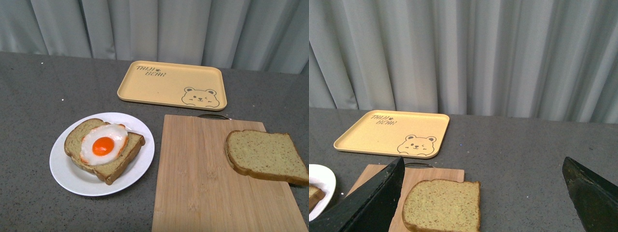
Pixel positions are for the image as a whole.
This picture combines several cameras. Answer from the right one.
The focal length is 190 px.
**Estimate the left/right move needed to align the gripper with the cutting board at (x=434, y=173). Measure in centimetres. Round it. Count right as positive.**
-8

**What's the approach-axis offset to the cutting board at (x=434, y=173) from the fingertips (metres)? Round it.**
0.25

